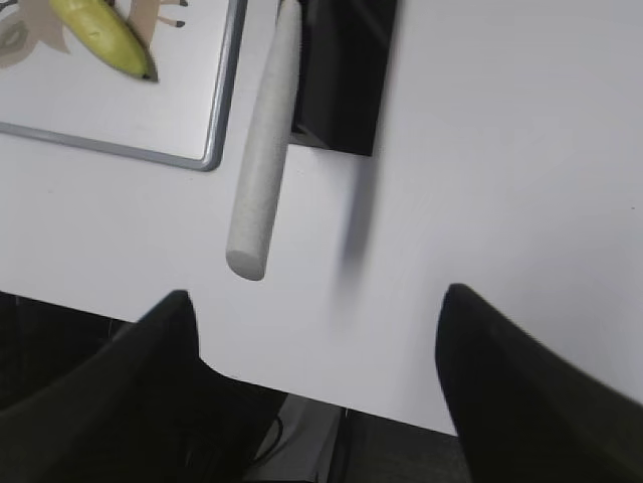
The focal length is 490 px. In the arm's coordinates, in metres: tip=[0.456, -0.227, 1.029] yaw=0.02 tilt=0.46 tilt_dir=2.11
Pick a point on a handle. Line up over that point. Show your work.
Handle: at (266, 145)
Where the gripper would land: (392, 246)
Offset right in the image ~ -0.045 m
Offset up in the image ~ 0.057 m
Image right, in the arm's axes = (cos(yaw), sin(yaw)) = (cos(0.02), sin(0.02)) = (1.000, 0.020)
Image up, in the arm's axes = (-sin(yaw), cos(yaw)) = (-0.020, 1.000)
Move = offset right * image right + offset up * image up = -0.045 * (1.000, 0.020) + 0.057 * (-0.020, 1.000) = (-0.046, 0.056) m
Target = tip + move = (0.456, -0.227) + (-0.046, 0.056) = (0.410, -0.171) m
Length of the move = sqrt((-0.046)**2 + 0.056**2) = 0.072 m
Lined up already (within 0.02 m)? 0.072 >= 0.02, so no
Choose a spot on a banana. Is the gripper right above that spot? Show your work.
Banana: at (94, 22)
Where the gripper would land: (392, 246)
Offset right in the image ~ -0.202 m
Offset up in the image ~ 0.158 m
Image right, in the arm's axes = (cos(yaw), sin(yaw)) = (cos(0.02), sin(0.02)) = (1.000, 0.020)
Image up, in the arm's axes = (-sin(yaw), cos(yaw)) = (-0.020, 1.000)
Move = offset right * image right + offset up * image up = -0.202 * (1.000, 0.020) + 0.158 * (-0.020, 1.000) = (-0.205, 0.154) m
Target = tip + move = (0.456, -0.227) + (-0.205, 0.154) = (0.251, -0.073) m
Length of the move = sqrt((-0.205)**2 + 0.154**2) = 0.256 m
Lined up (within 0.02 m)? 0.256 >= 0.02, so no
